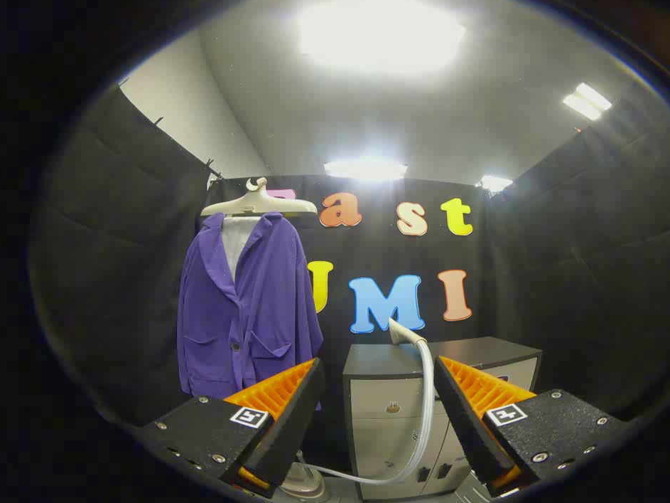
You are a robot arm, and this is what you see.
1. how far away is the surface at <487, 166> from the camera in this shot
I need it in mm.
about 2716 millimetres
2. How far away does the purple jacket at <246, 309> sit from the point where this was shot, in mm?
about 502 millimetres
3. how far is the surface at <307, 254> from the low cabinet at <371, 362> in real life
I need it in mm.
about 770 millimetres
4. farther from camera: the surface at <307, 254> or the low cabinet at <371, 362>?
the surface at <307, 254>
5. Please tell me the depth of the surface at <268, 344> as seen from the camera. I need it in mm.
about 477 millimetres
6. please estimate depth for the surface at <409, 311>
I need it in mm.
about 1024 millimetres
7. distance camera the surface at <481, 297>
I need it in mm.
about 1001 millimetres
